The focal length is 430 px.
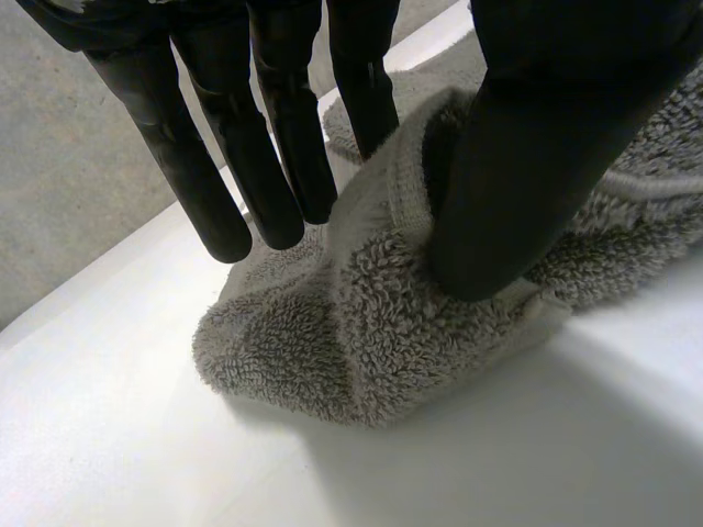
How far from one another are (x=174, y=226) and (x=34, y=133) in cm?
21.9

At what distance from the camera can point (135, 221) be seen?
0.60 m

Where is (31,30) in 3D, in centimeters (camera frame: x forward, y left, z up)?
(48.8, 36.6, 27.0)

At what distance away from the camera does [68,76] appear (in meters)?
0.51

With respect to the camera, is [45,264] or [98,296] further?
[45,264]

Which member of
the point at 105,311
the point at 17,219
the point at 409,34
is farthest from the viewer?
the point at 409,34

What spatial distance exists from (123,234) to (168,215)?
0.300 feet

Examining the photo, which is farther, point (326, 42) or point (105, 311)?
point (326, 42)

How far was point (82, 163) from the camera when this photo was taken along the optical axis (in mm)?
550

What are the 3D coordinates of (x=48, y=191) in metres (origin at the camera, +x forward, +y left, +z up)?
(0.546, 0.388, 0.097)

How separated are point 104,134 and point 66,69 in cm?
8.0

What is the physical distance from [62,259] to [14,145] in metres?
0.15

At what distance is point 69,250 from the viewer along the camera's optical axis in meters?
0.58

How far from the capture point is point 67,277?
0.59 meters

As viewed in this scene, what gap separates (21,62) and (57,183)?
14.1 cm

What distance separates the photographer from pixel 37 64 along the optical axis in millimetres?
499

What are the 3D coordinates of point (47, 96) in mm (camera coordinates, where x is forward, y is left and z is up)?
(513, 366, 206)

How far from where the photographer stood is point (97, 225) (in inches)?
22.85

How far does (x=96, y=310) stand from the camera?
0.40m

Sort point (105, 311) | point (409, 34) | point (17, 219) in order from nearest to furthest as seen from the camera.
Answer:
1. point (105, 311)
2. point (17, 219)
3. point (409, 34)

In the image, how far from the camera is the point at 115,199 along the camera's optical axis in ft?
1.90

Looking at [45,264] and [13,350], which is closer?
[13,350]

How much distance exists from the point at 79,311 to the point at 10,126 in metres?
0.26
